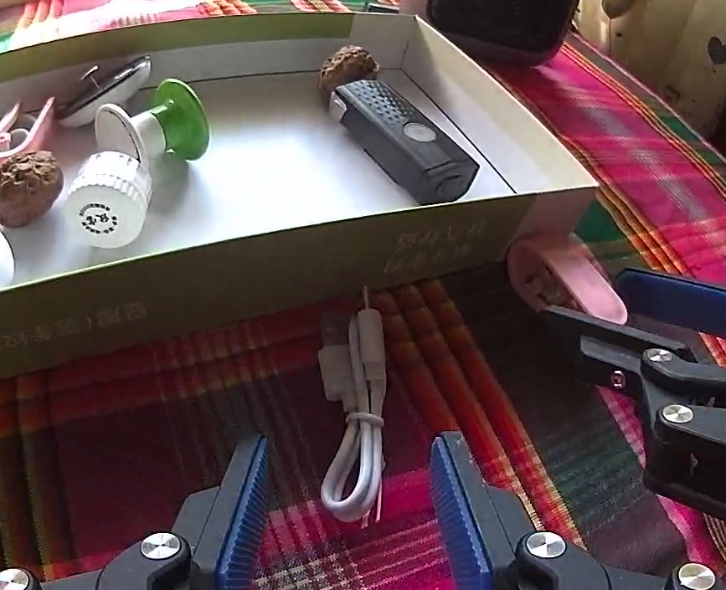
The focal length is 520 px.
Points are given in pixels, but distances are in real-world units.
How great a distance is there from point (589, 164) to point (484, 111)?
0.08 metres

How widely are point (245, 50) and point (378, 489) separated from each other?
203 millimetres

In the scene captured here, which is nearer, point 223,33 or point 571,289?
point 571,289

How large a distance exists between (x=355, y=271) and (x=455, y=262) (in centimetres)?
4.0

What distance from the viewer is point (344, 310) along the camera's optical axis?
0.16 meters

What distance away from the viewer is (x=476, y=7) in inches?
11.02

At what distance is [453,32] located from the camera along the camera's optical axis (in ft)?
0.96

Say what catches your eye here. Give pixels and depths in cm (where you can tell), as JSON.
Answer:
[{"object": "box", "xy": [216, 284], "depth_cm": 12.8}, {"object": "bundled cable", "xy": [358, 418]}]

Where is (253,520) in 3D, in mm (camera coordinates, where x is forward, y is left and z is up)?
(94, 22, -45)

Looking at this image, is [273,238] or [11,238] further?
[11,238]

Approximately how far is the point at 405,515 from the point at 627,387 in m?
0.07

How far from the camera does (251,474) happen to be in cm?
9.9

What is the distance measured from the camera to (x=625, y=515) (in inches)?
5.23

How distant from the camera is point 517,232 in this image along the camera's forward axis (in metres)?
0.17

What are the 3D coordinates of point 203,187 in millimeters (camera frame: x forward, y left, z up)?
(180, 58, 40)

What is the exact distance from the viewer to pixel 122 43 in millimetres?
192

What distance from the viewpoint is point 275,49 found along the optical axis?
0.23 metres

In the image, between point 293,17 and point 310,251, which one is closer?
point 310,251
